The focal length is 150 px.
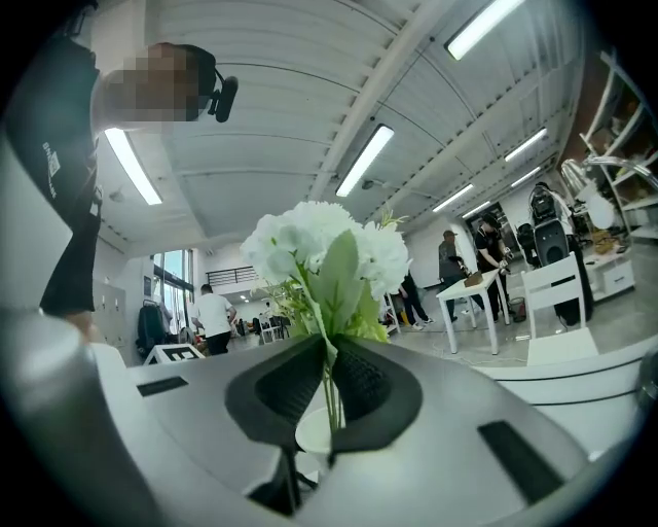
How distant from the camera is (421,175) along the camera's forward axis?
2.652 m

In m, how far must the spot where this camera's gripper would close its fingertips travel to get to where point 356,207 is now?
3.679

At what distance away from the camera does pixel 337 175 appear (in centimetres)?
235.9

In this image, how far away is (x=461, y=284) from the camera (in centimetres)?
164.8

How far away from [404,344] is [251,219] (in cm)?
357.1

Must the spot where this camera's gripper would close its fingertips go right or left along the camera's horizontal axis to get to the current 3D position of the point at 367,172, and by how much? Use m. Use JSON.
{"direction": "right", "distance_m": 0.651}

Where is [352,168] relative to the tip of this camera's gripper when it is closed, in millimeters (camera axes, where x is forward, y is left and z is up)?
(1702, -285, 1232)

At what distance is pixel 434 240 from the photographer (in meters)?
4.966

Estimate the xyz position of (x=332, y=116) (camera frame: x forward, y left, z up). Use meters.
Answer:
(1.376, -0.024, 1.613)

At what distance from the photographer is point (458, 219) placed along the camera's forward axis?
508.0 cm

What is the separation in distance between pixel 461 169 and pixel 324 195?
3295 mm

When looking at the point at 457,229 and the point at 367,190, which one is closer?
the point at 367,190

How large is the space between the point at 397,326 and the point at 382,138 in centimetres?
315.4

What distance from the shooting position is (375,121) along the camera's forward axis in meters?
1.522

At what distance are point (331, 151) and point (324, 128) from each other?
13.25 inches

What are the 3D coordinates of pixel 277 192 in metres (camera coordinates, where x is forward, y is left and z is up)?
(2.345, 0.871, 1.100)

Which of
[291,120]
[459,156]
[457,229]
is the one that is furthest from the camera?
[457,229]

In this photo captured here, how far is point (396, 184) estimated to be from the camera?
116.88 inches

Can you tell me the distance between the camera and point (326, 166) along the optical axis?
1.968 metres

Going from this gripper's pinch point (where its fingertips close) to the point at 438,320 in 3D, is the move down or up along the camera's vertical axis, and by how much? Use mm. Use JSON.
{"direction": "down", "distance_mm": 1166}

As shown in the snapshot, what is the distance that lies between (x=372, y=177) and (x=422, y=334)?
2969 mm

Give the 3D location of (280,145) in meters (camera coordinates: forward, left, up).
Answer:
(1.570, 0.604, 1.379)

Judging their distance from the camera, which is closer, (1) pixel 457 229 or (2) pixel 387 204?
(2) pixel 387 204

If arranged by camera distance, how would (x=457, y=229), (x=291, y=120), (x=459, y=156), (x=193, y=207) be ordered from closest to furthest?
(x=291, y=120)
(x=193, y=207)
(x=459, y=156)
(x=457, y=229)

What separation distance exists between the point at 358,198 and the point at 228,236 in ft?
9.112

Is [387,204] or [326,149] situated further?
[387,204]

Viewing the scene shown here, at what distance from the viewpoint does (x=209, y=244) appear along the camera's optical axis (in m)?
2.660
